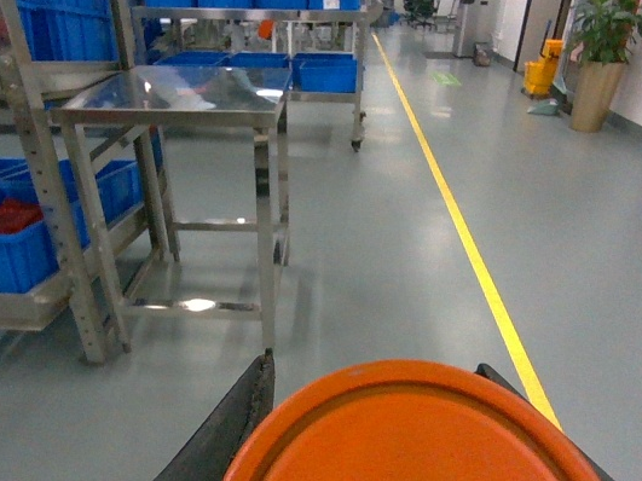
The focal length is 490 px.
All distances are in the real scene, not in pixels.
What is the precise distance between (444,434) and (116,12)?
5.963 feet

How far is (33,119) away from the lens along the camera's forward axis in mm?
1100

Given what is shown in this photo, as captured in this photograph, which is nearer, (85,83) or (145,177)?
(85,83)

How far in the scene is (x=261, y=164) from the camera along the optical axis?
47.65 inches

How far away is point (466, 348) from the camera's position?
1.615m

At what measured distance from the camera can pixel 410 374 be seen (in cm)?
7.0

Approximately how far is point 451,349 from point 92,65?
144.5 centimetres

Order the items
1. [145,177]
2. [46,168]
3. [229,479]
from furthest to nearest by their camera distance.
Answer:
[145,177], [46,168], [229,479]

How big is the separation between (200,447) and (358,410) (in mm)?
23

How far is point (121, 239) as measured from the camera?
1.732 meters

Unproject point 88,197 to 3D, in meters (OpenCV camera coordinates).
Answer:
(-0.617, -0.113, 1.284)

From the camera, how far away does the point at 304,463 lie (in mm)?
67

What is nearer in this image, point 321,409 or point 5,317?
point 321,409

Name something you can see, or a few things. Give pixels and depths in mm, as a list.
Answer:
- orange cap (417, 455): 66 mm

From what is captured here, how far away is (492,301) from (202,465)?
75.91 inches

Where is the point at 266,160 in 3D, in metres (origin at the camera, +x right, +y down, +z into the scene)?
(-0.135, -0.198, 1.215)

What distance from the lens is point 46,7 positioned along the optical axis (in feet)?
4.333

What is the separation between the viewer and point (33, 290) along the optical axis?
121.8 cm
